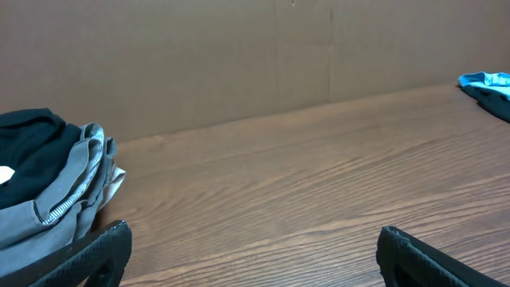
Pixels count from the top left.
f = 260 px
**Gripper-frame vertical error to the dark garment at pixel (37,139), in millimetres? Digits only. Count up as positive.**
-71

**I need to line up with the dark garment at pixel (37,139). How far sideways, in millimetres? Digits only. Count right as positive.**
-288

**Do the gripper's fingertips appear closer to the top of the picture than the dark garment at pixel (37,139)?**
no

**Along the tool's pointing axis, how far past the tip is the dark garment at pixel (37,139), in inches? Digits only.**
9.3

